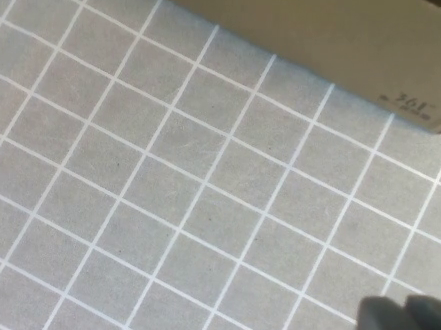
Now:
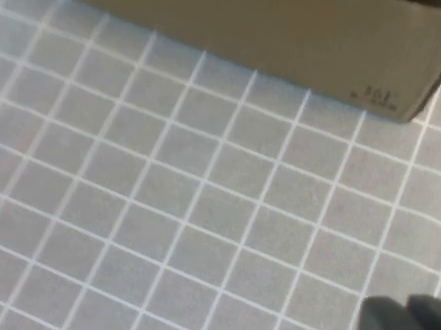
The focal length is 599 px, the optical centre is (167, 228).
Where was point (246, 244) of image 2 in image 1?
[246, 260]
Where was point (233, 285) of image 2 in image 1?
[228, 306]
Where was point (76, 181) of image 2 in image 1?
[59, 171]
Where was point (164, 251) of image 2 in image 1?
[154, 262]
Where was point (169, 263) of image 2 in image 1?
[158, 276]
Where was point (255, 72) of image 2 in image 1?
[273, 57]
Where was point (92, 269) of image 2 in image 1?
[72, 276]
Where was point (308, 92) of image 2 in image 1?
[331, 86]
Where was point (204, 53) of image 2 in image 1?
[216, 28]
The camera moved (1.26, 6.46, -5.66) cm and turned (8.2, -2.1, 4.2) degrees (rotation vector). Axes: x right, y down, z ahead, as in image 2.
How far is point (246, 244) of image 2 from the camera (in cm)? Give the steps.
In image 1: (246, 260)
Lens distortion: small
Corrected for the turn = (246, 260) rotated by (-8.2, 2.1, -4.2) degrees = (275, 341)
Shift in y = 341 − 244 = 97 px
Pixels from centre = 341 − 228 = 113 px
Depth = (focal length × move down − pixels from centre × move ahead) ÷ shift = (599 × 6.46 − 113 × (-5.66)) ÷ 97 = (3869.54 − (-639.58)) ÷ 97 = 4509.12 ÷ 97 = 46.5 cm
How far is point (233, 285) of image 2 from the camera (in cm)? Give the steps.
In image 1: (228, 306)
Lens distortion: small
Corrected for the turn = (228, 306) rotated by (-8.2, 2.1, -4.2) degrees = (261, 390)
Shift in y = 390 − 285 = 105 px
Pixels from centre = 390 − 228 = 162 px
Depth = (focal length × move down − pixels from centre × move ahead) ÷ shift = (599 × 6.46 − 162 × (-5.66)) ÷ 105 = (3869.54 − (-916.92)) ÷ 105 = 4786.46 ÷ 105 = 45.6 cm
